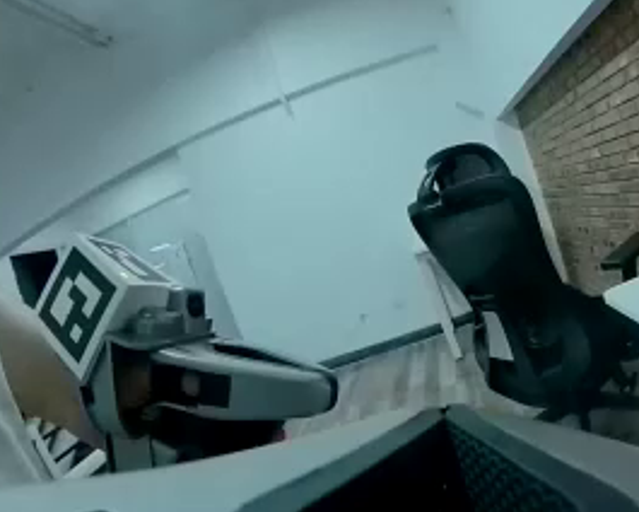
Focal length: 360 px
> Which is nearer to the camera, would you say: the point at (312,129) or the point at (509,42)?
The point at (509,42)
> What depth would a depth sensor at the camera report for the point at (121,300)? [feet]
0.7 feet
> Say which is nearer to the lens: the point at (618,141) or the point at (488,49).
The point at (618,141)
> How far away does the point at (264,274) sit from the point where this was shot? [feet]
10.2 feet
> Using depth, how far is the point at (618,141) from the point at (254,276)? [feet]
9.0 feet
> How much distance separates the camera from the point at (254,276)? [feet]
10.3 feet
